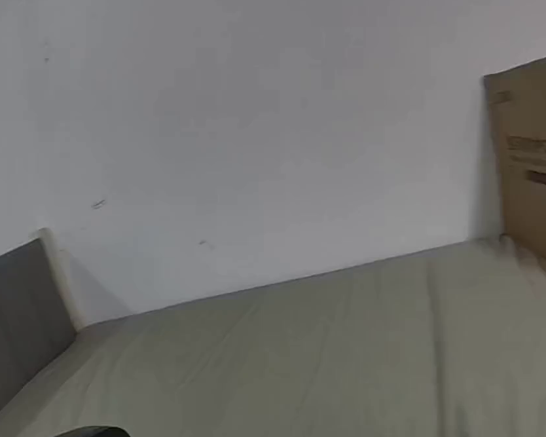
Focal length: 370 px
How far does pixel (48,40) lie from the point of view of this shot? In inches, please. 41.9
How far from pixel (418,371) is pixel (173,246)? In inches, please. 33.6
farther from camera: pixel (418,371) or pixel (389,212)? pixel (389,212)
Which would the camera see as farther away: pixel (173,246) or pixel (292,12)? pixel (173,246)
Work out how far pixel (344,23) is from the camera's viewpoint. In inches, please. 38.7
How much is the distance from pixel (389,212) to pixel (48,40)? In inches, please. 50.4
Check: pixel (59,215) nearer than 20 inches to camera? no
